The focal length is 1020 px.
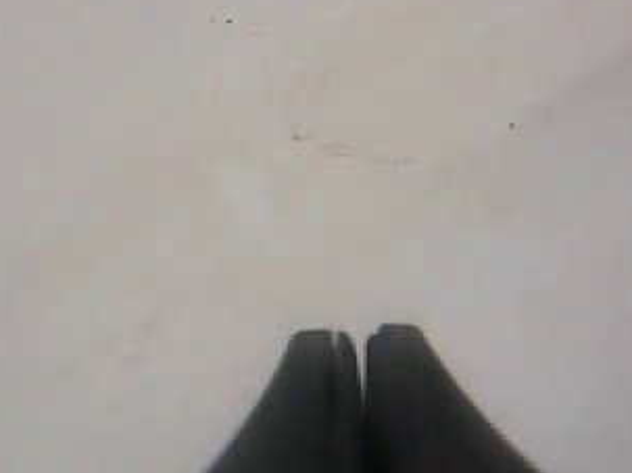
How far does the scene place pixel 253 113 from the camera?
1.086 ft

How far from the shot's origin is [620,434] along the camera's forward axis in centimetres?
26.8

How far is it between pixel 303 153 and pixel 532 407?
0.105 m

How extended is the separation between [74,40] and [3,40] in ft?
0.086

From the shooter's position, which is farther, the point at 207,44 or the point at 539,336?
the point at 207,44

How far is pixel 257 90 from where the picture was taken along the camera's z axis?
334 mm

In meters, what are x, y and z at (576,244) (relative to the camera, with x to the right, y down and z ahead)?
(0.075, 0.002, 0.292)

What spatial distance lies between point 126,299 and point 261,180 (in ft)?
0.179

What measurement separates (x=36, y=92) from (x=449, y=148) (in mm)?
143

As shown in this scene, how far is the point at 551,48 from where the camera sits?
321 millimetres

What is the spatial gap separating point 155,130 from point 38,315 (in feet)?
0.228

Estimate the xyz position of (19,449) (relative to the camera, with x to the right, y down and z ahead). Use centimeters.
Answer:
(-8.3, 5.9, 29.6)

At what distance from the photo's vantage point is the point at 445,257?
296 mm

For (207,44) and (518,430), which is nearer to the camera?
(518,430)

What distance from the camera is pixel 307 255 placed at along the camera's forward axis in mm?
306

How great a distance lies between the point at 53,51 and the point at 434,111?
137 millimetres

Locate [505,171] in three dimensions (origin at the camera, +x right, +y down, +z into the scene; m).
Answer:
(0.057, -0.019, 0.305)

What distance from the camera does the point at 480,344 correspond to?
284 mm

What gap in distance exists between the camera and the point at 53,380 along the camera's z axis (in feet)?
0.997

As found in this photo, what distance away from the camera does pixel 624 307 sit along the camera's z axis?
28.2cm
